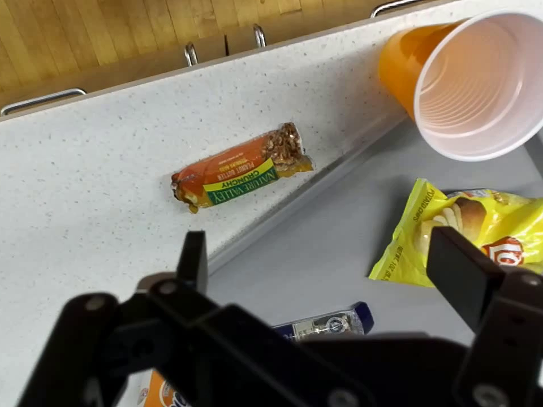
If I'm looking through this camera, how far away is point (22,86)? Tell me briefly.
Point (22,86) sits about 45.3 inches away.

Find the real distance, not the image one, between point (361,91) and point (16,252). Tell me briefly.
Around 14.8 inches, point to point.

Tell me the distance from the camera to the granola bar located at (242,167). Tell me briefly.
14.4 inches from the camera.

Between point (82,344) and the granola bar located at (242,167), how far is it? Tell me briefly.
About 11.2 inches.

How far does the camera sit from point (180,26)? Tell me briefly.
44.4 inches from the camera.

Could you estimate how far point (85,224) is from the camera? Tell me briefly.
15.8 inches or so.

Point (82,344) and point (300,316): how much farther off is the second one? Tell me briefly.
Depth difference is 15.3 inches.

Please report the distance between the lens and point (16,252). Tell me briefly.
I'd say 16.1 inches.

